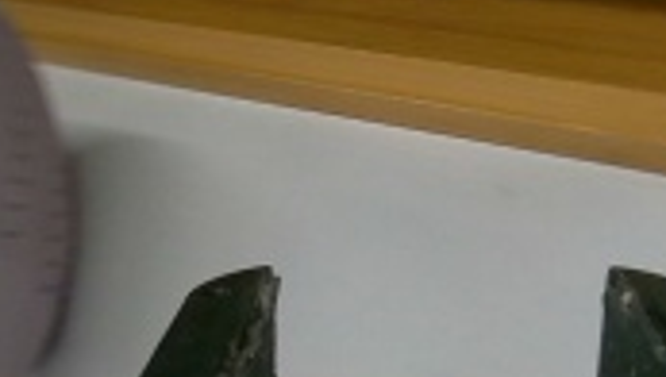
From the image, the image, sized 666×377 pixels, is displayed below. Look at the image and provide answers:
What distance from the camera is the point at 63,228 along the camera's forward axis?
0.213 meters

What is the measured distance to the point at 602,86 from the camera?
0.725 ft

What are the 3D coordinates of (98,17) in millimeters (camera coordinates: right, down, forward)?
(-79, -57, 292)

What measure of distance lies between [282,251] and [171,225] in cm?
3.4

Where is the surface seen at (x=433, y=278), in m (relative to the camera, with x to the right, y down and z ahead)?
(0.024, 0.021, 0.194)

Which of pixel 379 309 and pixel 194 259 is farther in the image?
pixel 194 259

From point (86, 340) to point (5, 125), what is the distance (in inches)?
2.07

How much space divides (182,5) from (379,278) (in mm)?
146

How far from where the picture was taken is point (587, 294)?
7.21 inches

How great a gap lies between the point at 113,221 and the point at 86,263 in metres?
0.016

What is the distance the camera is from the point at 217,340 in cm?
8.4

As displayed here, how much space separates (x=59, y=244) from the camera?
208mm

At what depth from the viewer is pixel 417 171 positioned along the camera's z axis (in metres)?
0.223

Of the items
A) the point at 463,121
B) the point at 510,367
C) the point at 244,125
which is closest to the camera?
the point at 510,367

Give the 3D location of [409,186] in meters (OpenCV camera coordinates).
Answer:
(0.020, 0.000, 0.219)

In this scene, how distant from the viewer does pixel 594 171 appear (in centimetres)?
21.1

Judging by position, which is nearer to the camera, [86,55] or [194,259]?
[194,259]

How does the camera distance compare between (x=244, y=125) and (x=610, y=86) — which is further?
(x=244, y=125)

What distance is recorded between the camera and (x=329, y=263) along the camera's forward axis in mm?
204

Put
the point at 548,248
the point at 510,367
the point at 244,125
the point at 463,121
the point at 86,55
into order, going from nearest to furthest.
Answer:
1. the point at 510,367
2. the point at 548,248
3. the point at 463,121
4. the point at 244,125
5. the point at 86,55

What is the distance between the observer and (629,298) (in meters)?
0.092

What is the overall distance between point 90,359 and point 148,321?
16 mm

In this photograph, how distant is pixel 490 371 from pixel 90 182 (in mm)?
131
